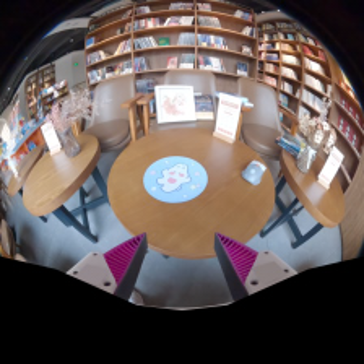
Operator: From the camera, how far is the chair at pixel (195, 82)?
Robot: ~37.6 inches
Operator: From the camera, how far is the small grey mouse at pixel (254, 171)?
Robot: ~16.7 inches
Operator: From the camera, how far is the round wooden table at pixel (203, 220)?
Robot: ~13.7 inches
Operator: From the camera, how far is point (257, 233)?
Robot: ~12.5 inches
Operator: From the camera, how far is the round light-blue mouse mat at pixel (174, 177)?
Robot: ~17.7 inches
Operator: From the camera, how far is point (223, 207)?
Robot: ~14.8 inches
